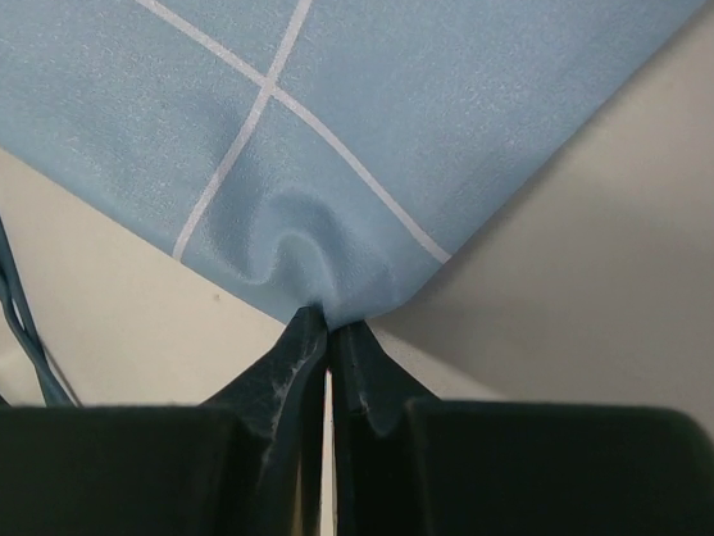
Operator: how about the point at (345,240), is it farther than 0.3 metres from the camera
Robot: nope
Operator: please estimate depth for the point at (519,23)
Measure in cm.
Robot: around 10 centimetres
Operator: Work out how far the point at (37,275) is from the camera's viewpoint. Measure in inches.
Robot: around 11 inches
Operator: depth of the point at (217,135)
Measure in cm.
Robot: around 14 centimetres
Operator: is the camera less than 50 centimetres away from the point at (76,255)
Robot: yep
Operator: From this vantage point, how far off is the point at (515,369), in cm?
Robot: around 14 centimetres
